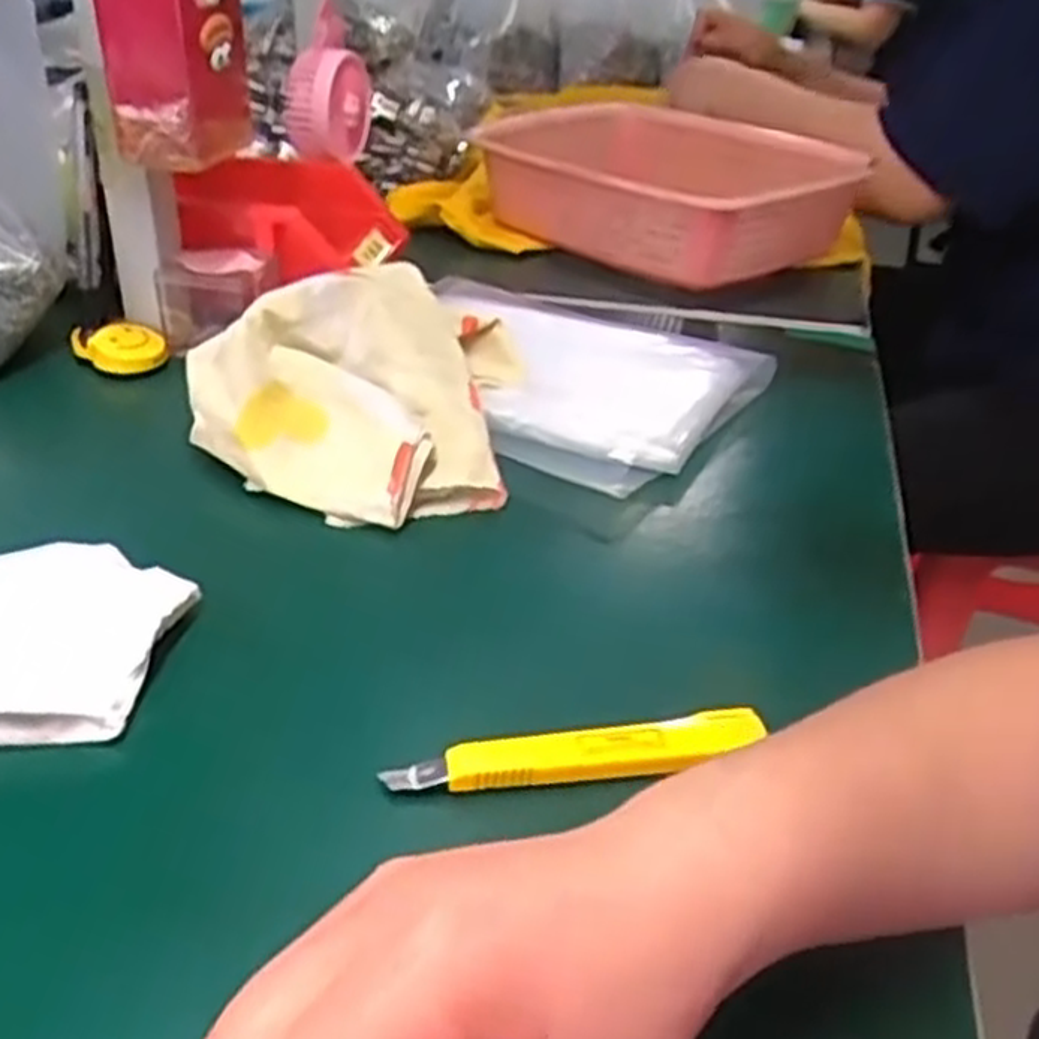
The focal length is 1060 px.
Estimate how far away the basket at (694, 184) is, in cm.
84.2
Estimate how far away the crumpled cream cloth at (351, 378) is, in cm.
55.3
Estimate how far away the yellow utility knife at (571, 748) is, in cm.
37.0
